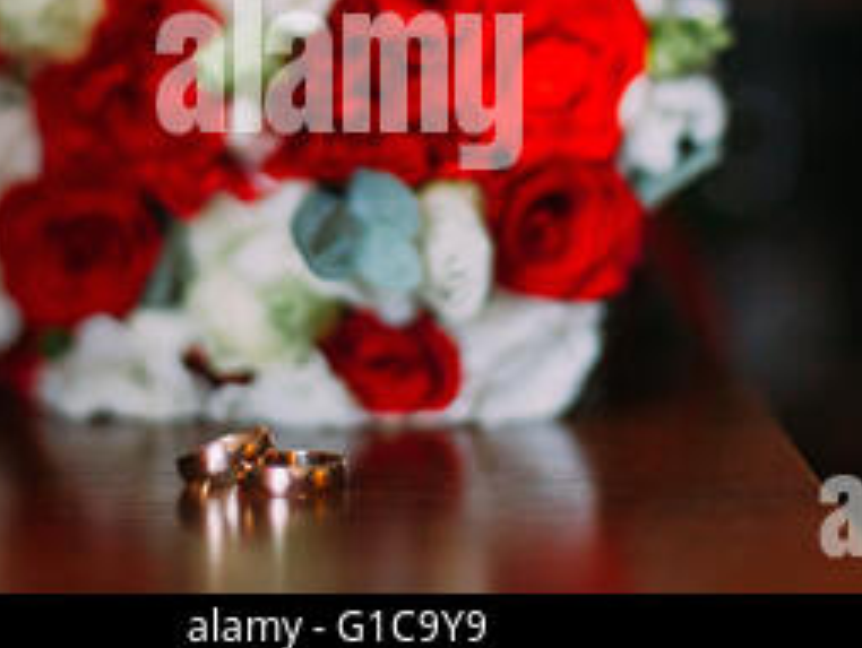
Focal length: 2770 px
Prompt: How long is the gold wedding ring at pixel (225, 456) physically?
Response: 1 inch

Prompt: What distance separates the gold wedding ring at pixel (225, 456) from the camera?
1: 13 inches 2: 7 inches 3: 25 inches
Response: 3: 25 inches

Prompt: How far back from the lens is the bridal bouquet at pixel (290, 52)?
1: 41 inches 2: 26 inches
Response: 2: 26 inches

